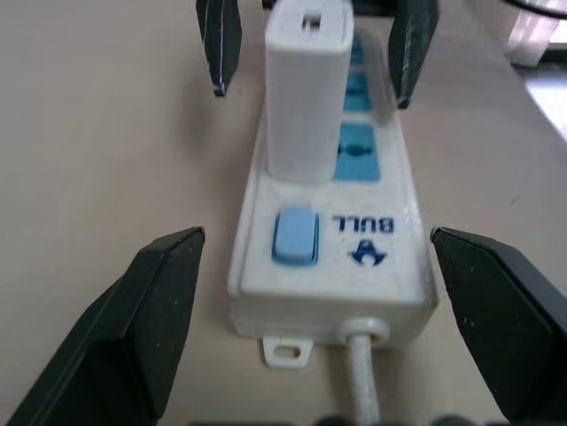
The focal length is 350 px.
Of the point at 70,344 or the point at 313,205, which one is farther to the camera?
the point at 313,205

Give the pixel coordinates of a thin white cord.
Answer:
[364, 390]

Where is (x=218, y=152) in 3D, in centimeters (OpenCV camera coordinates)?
(-2.8, -2.7, 15.2)

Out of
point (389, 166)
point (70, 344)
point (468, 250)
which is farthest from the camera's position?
point (389, 166)

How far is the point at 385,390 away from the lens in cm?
9.7

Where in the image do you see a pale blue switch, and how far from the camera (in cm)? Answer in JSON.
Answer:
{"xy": [294, 236], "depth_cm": 9.6}

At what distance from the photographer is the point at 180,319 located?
8.4 centimetres

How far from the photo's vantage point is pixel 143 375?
6.3 centimetres

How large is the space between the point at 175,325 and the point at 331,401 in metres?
0.05

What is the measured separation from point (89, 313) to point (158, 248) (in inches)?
0.84

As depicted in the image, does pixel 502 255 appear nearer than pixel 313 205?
Yes

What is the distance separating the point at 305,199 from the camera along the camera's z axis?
0.11m

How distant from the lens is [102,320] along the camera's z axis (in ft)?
0.20

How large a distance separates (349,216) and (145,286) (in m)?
0.06

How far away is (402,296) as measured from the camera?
0.284 ft

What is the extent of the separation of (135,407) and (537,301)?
0.08 m

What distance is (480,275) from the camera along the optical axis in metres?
0.08

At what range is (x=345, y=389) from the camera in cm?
9.8

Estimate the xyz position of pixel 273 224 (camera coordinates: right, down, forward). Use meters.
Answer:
(-0.003, 0.003, 0.102)
